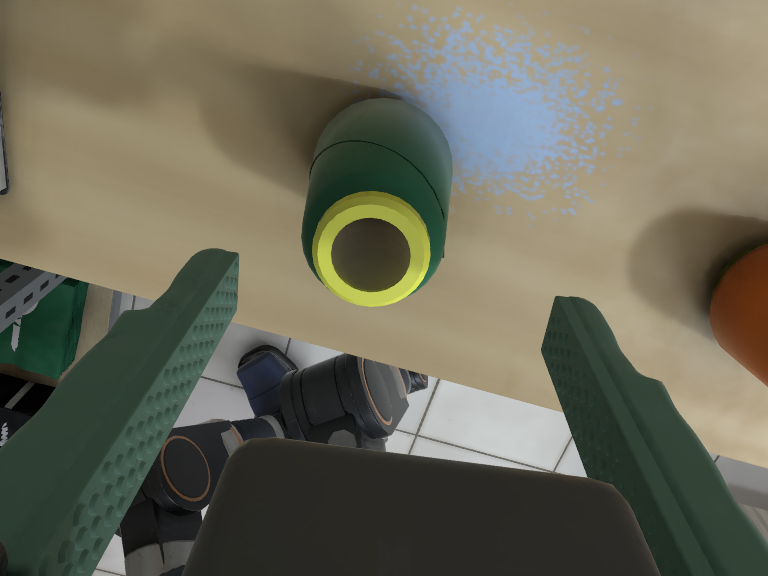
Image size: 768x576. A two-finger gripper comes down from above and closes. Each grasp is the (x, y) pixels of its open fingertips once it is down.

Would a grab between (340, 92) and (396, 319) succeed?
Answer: Yes

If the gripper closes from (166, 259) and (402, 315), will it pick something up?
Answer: No

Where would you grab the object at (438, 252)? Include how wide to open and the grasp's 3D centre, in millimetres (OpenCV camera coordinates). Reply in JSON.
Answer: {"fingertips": [[279, 187], [478, 225]], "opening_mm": 68, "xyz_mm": [-1, -28, 218]}

